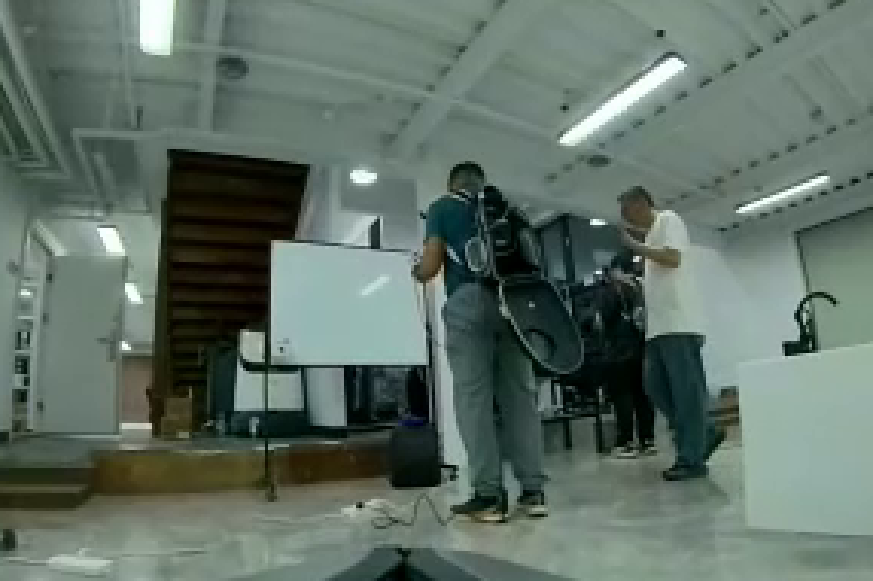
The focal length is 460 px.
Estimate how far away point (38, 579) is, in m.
1.066
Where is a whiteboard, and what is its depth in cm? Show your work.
Position in the image: (342, 305)
Opposite edges: (272, 304), (421, 304)
Apparent size = 421 - 272 = 149 px
Actual size ≈ 107.7 cm
Depth = focal length × actual size / apparent size = 460 × 107.7 / 149 = 332.5 cm
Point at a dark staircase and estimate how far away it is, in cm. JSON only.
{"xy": [226, 208], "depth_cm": 404.2}
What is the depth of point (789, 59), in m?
2.320
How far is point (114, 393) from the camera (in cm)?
424.7
